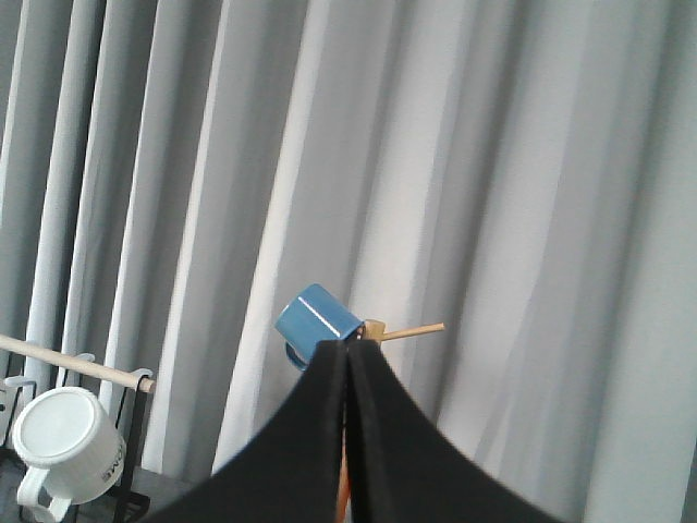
the spot at pixel x=335, y=217 observed depth (mm): 694
more distant: the spot at pixel x=188, y=494 or the spot at pixel x=623, y=393: spot at pixel x=623, y=393
camera range to the spot at pixel x=130, y=281 (mm): 723
distance camera to the spot at pixel x=68, y=87 (mm): 717
3D dist the spot at pixel x=623, y=393 to the spot at pixel x=130, y=281 (mm): 615
the spot at pixel x=188, y=494 to the spot at pixel x=137, y=228 straight line (mm): 701
farthest of the spot at pixel x=137, y=228 and the spot at pixel x=184, y=496: spot at pixel x=137, y=228
